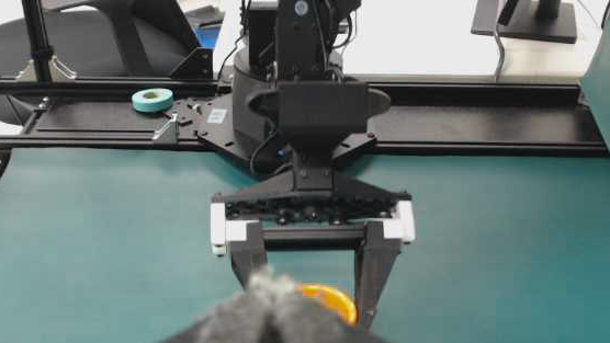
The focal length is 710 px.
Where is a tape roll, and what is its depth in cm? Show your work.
Pixel: (153, 99)
Edge pixels: (132, 103), (174, 99)
Span in the image = √((174 − 132)² + (103 − 99)²) = 42 px
Actual span ≈ 5.5 cm
Depth = focal length × actual span / span in the image = 710 × 5.5 / 42 = 93.0 cm
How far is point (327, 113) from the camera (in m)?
0.43
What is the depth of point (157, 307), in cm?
60.3
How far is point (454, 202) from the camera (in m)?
0.76
